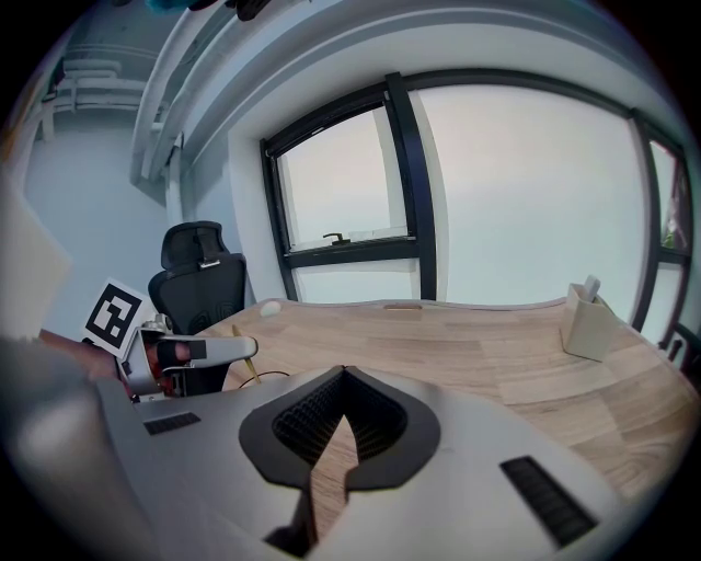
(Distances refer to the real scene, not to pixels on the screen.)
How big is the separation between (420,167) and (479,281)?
0.586 meters

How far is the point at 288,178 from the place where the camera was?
925 mm

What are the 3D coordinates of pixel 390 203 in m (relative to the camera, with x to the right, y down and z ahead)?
(0.196, -0.387, 0.754)

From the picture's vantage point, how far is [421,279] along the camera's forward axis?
70.9cm

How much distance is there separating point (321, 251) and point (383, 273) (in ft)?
1.214

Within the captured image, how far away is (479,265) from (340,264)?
72.0 cm

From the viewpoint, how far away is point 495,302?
67.0 cm

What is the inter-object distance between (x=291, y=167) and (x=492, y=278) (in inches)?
50.71

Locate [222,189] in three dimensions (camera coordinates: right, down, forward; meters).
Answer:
(-0.736, -0.539, 0.743)

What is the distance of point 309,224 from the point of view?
38.08 inches

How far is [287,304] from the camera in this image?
2.154ft

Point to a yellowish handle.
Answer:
[252, 369]

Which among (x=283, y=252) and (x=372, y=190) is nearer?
(x=372, y=190)

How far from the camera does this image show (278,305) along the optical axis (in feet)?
2.017

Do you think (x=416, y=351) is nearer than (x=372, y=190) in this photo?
Yes

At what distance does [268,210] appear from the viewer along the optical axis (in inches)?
37.16

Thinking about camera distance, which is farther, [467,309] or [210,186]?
[210,186]

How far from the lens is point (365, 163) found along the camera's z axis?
28.83 inches
